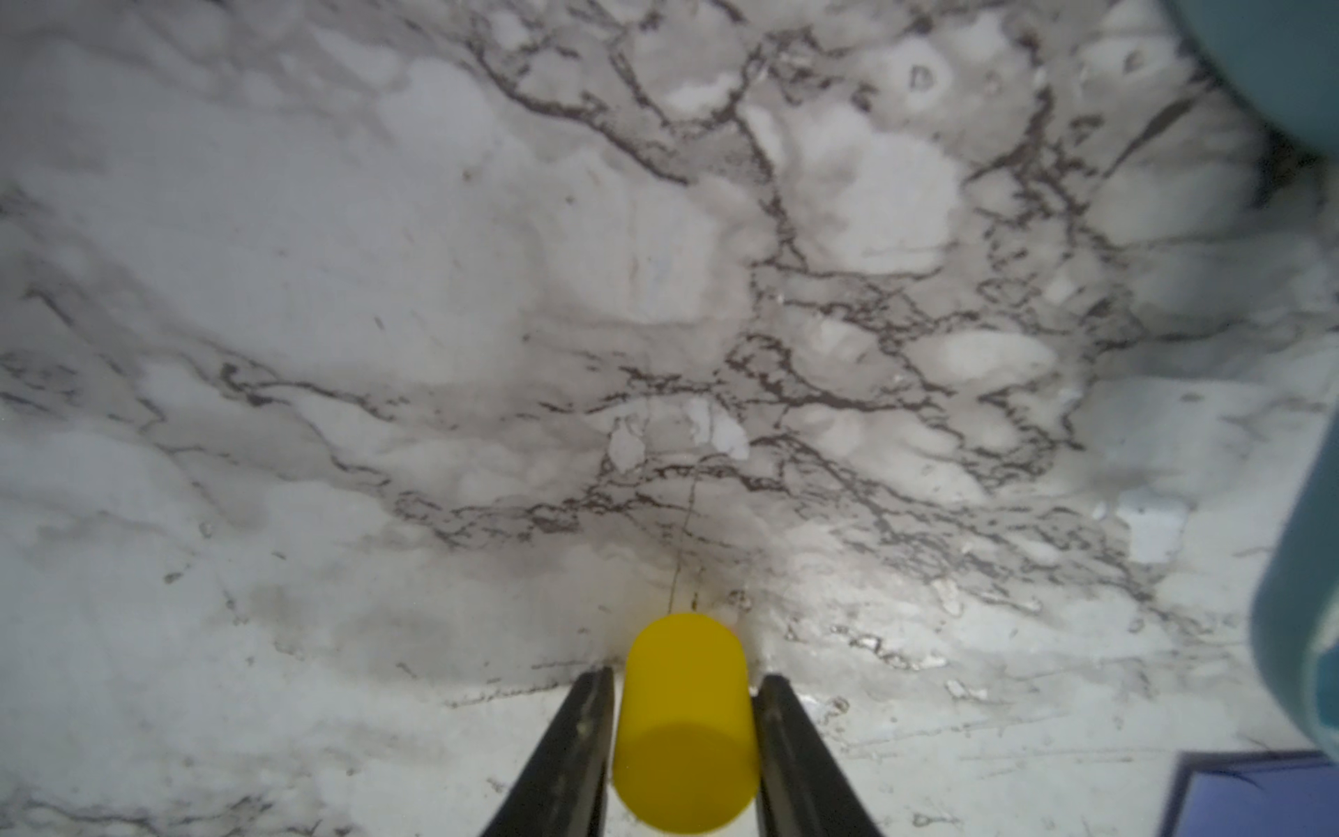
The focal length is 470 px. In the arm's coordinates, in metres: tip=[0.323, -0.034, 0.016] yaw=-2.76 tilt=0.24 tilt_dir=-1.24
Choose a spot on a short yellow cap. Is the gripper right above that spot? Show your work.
Short yellow cap: at (684, 724)
Where the gripper would land: (676, 692)
Gap right in the image ≈ 0.001 m
Gap up in the image ≈ 0.008 m (as if seen from straight overhead; perspective puts the point's pixel below the landing spot)
Image right, in the arm's axes = (cos(yaw), sin(yaw)) = (cos(-2.76), sin(-2.76)) = (-0.928, -0.372)
Image up, in the arm's axes = (-sin(yaw), cos(yaw)) = (0.372, -0.928)
Move = gap right × image right + gap up × image up = 0.001 × (-0.928, -0.372) + 0.008 × (0.372, -0.928) = (0.002, -0.008) m
Target = tip + move = (0.323, -0.034) + (0.002, -0.008) = (0.325, -0.042) m
Distance to move = √(0.002² + (-0.008)²) = 0.008 m
Lined up (within 0.02 m)? 0.008 < 0.02, so yes
